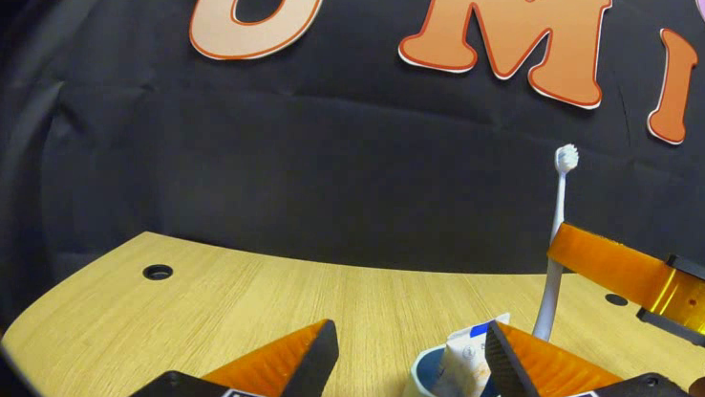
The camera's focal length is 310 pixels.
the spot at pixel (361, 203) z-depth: 552 mm
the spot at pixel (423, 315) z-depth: 450 mm
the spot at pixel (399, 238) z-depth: 570 mm
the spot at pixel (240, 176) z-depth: 557 mm
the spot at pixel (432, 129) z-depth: 496 mm
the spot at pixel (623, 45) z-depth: 365 mm
